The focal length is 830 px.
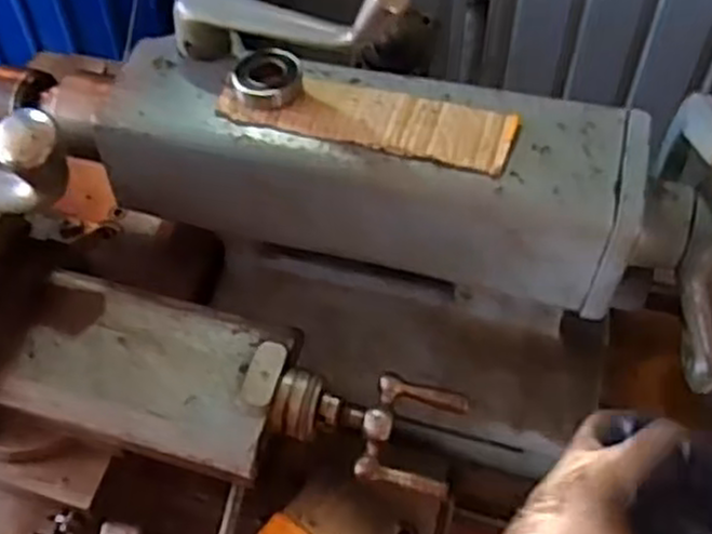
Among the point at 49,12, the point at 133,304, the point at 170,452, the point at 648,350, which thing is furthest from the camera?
the point at 49,12

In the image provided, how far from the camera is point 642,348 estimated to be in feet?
2.757

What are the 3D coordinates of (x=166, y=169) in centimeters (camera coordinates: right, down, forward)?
(-14.4, -7.5, 61.9)

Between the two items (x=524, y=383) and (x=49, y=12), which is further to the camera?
(x=49, y=12)

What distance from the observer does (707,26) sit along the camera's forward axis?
1458 millimetres

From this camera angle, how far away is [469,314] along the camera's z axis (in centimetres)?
69.0

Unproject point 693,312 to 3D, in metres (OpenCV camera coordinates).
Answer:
(0.235, 0.032, 0.613)

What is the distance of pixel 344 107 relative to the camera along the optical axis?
596 mm

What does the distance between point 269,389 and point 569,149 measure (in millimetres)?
262

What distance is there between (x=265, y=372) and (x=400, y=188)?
160 millimetres

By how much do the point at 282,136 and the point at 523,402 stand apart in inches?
10.85

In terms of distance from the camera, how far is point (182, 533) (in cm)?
62.2

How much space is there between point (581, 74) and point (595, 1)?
0.149 m

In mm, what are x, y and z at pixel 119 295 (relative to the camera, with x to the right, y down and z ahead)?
(-184, 22, 630)

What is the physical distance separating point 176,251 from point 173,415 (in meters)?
0.198

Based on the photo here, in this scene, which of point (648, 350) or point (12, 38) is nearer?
point (648, 350)

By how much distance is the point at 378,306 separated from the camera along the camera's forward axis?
0.698 m

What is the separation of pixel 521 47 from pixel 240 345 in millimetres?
1161

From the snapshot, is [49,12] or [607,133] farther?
[49,12]

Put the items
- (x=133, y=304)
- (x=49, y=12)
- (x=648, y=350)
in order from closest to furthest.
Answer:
(x=133, y=304) < (x=648, y=350) < (x=49, y=12)

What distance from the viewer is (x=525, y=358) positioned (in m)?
0.671

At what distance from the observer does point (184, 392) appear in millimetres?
584

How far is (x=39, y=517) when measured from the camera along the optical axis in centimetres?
60.1
